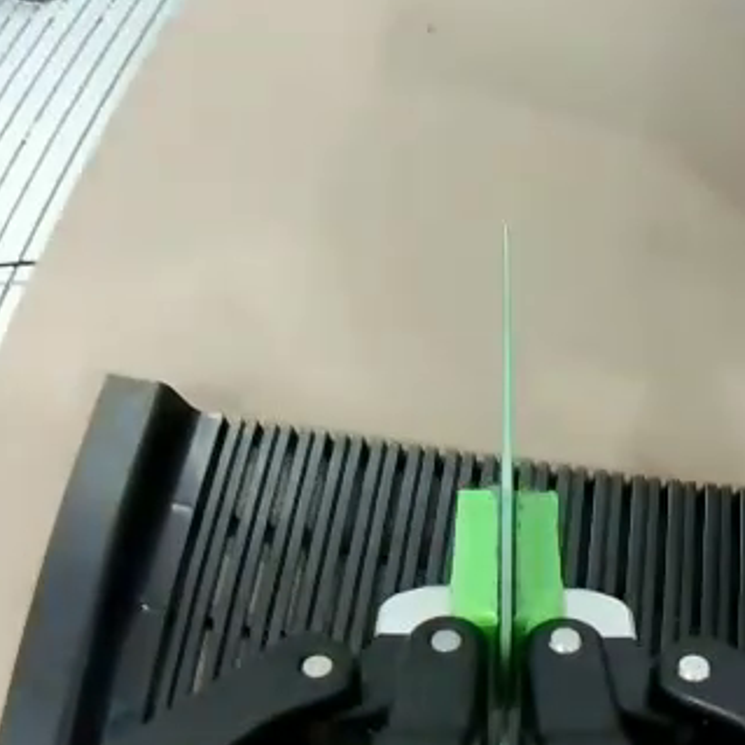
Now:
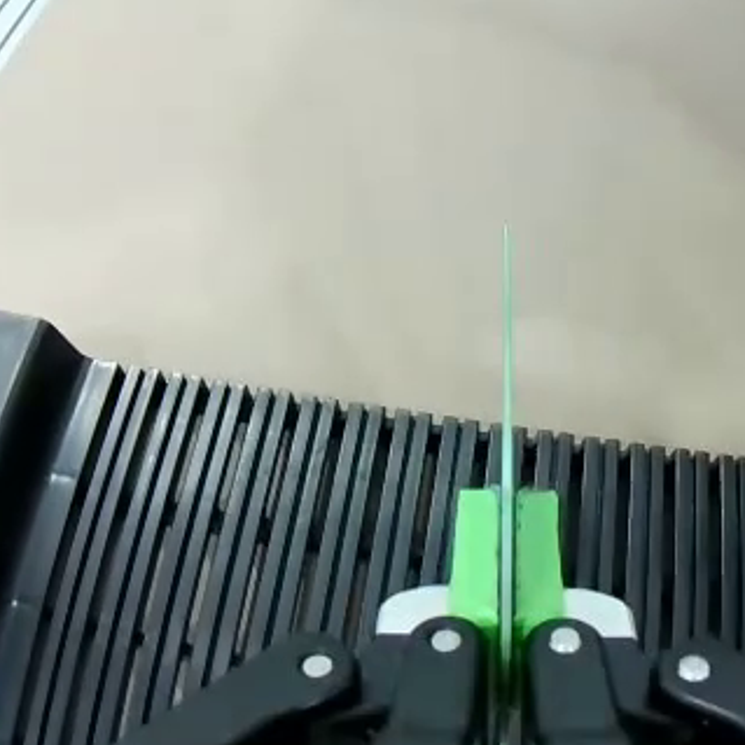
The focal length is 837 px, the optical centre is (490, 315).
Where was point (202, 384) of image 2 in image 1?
[292, 431]
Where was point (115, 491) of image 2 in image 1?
[225, 517]
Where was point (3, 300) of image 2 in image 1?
[123, 360]
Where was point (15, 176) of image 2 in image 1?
[116, 247]
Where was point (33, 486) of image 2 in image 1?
[159, 515]
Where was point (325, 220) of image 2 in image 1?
[385, 287]
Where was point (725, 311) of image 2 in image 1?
[718, 360]
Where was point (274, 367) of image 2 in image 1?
[347, 413]
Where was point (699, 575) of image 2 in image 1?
[686, 580]
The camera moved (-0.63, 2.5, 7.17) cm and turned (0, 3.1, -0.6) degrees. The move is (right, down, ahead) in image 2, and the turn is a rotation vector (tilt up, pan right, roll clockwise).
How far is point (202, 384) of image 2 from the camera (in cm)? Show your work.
Same point in image 1: (292, 431)
Lens distortion: too large to triangulate
Depth ≈ 27.3 cm
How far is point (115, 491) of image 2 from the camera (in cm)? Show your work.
Same point in image 1: (225, 517)
Lens distortion: too large to triangulate
Depth ≈ 24.7 cm
